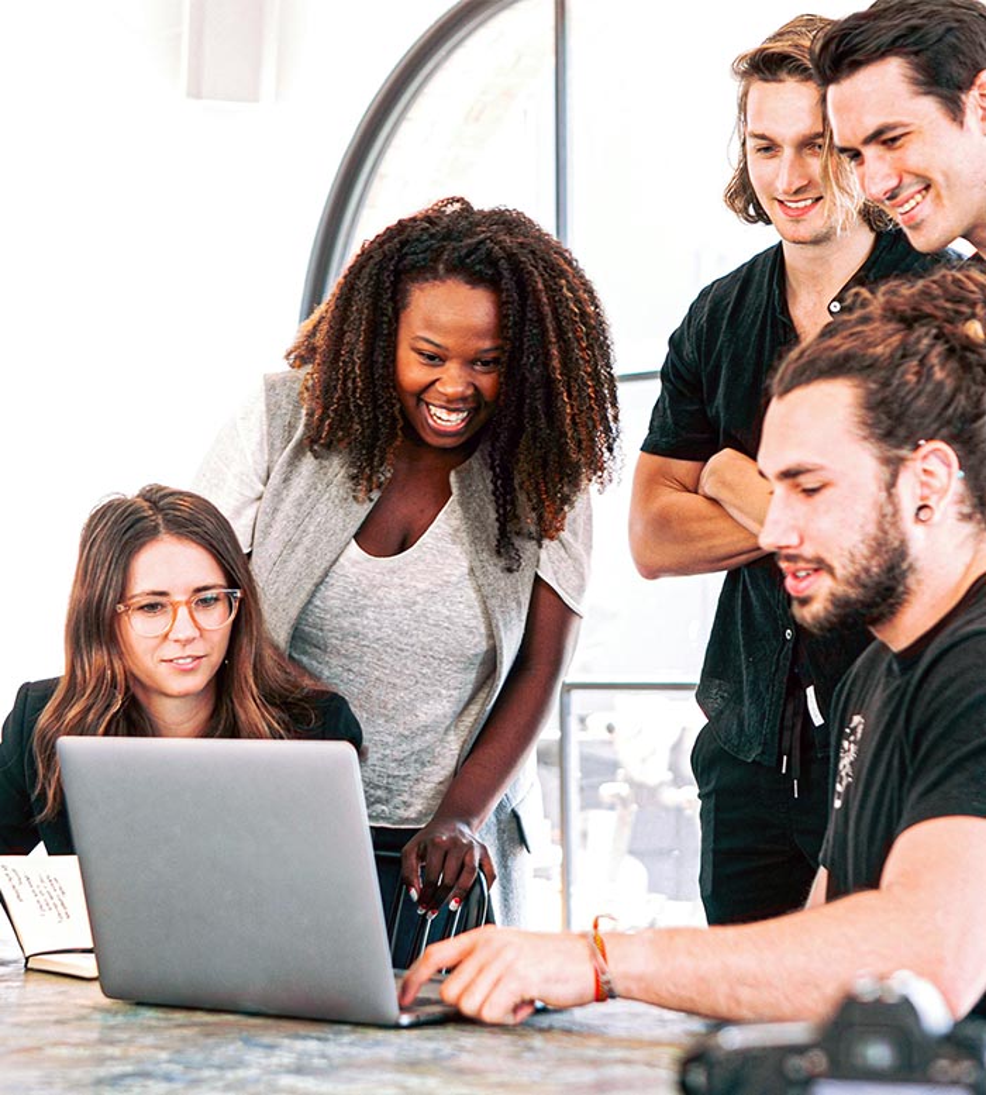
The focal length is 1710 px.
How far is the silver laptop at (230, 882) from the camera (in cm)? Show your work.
Edges: (60, 742), (444, 1019)
Physical size ≈ 42.1 cm
Size in pixels = √((444 - 60)² + (1019 - 742)²) = 473 px
Depth = focal length · physical size / size in pixels = 1710 · 42.1 / 473 = 152.2 cm
